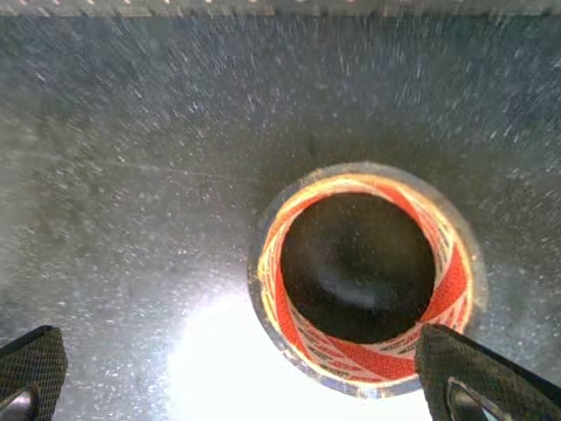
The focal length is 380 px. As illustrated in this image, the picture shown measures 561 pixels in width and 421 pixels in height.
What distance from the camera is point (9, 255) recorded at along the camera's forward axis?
236 mm

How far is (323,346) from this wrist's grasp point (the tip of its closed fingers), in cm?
9.1

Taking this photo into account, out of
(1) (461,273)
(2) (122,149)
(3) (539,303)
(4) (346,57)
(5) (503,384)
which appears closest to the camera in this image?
(5) (503,384)

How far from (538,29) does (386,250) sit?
12.6 centimetres

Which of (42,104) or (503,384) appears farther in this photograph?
(42,104)

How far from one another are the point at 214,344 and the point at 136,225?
84 mm

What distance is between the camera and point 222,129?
0.219 m

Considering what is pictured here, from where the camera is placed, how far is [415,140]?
20.0 centimetres

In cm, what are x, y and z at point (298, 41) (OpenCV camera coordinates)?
(1.0, -9.4, 21.5)

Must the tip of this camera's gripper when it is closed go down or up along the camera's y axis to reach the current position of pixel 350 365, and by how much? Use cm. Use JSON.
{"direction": "down", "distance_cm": 3.4}

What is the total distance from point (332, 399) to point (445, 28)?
196 mm

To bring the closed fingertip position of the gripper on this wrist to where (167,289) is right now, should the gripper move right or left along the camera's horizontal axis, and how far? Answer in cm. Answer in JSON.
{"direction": "left", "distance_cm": 5.6}

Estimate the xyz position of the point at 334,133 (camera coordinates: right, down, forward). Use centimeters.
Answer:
(2.8, -4.1, 20.7)

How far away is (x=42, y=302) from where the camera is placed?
0.230 meters

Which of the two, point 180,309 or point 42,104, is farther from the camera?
point 42,104

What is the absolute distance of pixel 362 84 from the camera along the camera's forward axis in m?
0.207

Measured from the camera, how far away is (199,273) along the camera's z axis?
0.216 meters

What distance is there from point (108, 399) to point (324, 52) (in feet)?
0.777

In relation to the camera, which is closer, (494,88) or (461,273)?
(461,273)

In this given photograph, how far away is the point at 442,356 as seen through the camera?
0.299ft

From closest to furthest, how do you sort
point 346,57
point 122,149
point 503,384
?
point 503,384
point 346,57
point 122,149

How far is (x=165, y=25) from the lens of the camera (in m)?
0.231

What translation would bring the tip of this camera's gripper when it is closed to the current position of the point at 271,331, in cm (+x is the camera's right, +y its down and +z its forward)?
(0.6, 1.7, 5.4)

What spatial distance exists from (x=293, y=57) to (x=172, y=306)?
0.157 meters

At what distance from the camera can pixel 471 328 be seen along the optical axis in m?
0.189

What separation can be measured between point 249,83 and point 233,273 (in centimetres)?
10.8

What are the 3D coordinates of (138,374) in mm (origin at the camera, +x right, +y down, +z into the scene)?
(-84, 97, 217)
